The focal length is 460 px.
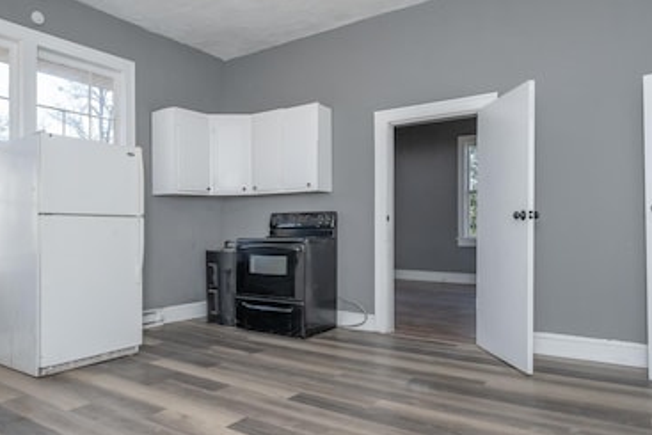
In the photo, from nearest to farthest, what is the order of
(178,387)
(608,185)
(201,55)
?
(178,387) < (608,185) < (201,55)

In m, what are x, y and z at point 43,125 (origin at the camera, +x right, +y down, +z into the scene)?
(-2.14, -0.70, 3.17)

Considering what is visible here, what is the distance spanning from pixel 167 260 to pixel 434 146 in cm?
513

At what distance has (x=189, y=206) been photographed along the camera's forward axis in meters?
4.35

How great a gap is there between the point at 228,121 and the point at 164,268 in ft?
4.94

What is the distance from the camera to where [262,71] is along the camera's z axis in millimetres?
4581

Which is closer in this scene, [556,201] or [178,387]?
[178,387]

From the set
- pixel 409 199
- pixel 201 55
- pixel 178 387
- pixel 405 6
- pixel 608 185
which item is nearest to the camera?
pixel 178 387

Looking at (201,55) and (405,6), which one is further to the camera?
(201,55)

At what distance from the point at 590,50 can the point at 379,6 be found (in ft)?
4.92

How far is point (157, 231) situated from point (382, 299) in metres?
2.06

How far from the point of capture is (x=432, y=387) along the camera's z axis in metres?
2.62

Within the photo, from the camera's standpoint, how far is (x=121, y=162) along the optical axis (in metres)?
2.88

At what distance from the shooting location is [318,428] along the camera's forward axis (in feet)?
6.59

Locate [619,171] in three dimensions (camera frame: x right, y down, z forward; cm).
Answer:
(175, -28, 320)

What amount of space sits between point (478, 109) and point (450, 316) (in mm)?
2103

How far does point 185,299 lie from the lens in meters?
4.24

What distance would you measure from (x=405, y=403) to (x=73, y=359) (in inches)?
75.5

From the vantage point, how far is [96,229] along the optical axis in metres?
2.72

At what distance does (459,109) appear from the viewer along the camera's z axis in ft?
12.0

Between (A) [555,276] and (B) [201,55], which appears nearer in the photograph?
(A) [555,276]

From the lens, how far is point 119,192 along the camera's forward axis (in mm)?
2872

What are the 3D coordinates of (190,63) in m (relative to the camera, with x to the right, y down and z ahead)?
(-1.36, -1.53, 4.42)
